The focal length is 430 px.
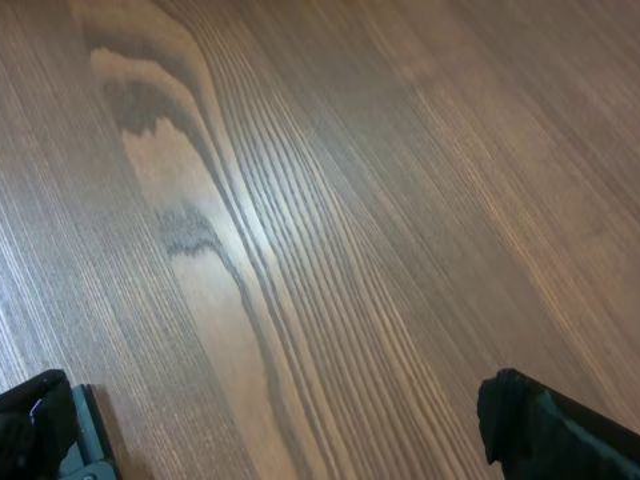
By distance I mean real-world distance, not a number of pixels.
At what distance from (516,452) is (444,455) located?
10.60 inches

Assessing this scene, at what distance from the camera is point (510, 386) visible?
92mm

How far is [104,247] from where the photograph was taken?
0.334 metres

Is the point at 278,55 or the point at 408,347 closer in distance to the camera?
the point at 408,347

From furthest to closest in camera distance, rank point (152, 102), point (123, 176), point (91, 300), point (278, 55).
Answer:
point (278, 55) → point (152, 102) → point (123, 176) → point (91, 300)

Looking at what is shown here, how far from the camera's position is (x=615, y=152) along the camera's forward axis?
1.486 feet

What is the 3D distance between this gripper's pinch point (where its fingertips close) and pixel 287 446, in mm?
243

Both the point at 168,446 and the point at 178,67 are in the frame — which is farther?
the point at 178,67

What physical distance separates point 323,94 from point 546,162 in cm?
22.5

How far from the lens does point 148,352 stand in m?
0.313

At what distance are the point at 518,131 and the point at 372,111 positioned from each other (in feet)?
0.481

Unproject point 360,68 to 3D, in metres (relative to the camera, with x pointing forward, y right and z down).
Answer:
(0.437, 0.040, -0.171)

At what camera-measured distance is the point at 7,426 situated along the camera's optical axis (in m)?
0.069

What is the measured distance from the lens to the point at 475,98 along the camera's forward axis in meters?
0.448

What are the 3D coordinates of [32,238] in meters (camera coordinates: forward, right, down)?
(0.326, -0.229, -0.002)

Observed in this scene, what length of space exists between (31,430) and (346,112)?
0.382 m

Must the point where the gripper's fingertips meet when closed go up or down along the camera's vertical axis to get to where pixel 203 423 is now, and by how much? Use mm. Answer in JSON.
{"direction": "down", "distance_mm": 98}

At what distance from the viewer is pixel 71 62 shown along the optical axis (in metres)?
0.385

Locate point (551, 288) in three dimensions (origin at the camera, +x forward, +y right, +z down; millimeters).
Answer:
(389, 199, 42)

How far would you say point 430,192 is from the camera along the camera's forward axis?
400mm

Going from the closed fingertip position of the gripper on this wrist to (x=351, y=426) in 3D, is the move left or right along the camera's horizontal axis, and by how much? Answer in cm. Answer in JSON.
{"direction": "right", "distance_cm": 3.1}

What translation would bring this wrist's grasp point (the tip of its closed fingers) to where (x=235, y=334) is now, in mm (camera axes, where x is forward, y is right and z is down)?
(234, -57, 38)

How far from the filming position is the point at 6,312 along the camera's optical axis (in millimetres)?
304

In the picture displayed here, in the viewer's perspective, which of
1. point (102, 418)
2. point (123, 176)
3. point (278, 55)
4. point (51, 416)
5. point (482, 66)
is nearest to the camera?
point (51, 416)

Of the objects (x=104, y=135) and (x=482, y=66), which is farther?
(x=482, y=66)

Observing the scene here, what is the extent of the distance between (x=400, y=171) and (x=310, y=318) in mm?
160

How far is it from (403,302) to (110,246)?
24.2 centimetres
